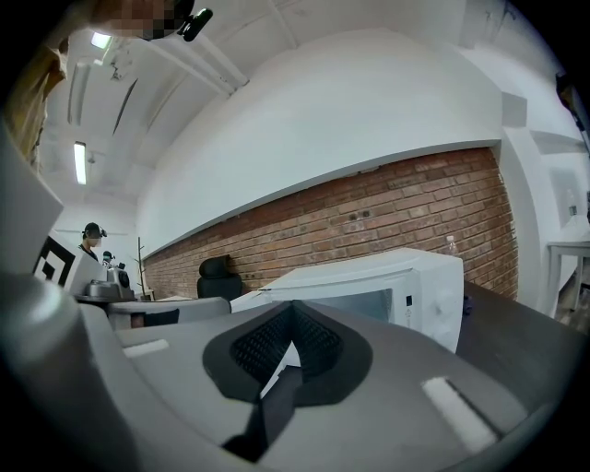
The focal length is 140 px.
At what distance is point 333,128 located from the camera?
641 mm

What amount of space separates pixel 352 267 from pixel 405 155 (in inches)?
25.72

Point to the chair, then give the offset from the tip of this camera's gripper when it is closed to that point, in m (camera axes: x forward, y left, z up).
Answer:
(217, 272), offset (0.862, 0.591, -0.238)

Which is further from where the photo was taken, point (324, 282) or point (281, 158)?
point (281, 158)

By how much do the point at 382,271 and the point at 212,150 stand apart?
149.8 centimetres

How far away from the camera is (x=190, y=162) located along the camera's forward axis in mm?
1230

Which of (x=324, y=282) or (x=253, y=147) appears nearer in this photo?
(x=324, y=282)

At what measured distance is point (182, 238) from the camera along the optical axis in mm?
1265

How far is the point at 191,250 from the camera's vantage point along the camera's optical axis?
4.385 ft

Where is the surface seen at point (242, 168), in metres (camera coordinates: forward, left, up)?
(0.880, 0.361, 0.461)

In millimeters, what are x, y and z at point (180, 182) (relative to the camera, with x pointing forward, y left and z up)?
(1301, 1341, 603)

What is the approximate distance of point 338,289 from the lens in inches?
10.73

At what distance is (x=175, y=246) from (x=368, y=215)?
7.123ft

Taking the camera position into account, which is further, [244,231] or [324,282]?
[244,231]

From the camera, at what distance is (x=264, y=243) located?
0.94m

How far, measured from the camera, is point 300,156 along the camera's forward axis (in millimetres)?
713

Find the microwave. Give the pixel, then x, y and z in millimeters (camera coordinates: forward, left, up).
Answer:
(396,277), at (231, -200, -85)

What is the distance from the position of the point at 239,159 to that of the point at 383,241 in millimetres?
1071

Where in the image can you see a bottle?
(451, 244)

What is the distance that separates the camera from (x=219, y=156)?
1001 mm
